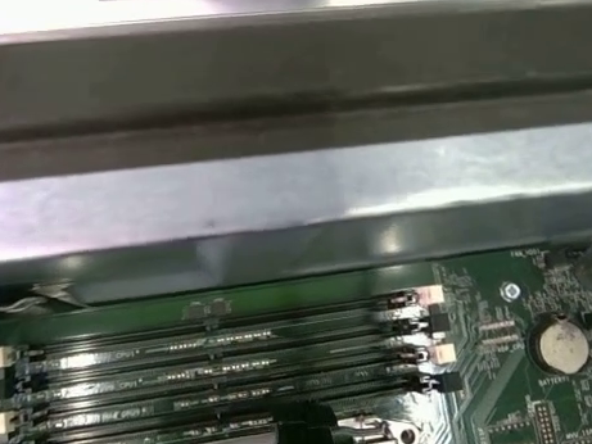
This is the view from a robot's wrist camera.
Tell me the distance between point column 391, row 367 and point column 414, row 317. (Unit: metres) ~0.021 metres
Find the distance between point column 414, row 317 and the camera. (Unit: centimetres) ~18.9 centimetres
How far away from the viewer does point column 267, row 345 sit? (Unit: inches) ~7.4 inches
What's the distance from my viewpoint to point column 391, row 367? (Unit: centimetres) ~19.1 centimetres
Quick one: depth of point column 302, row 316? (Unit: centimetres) ~19.1 centimetres
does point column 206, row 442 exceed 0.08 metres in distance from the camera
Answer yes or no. yes
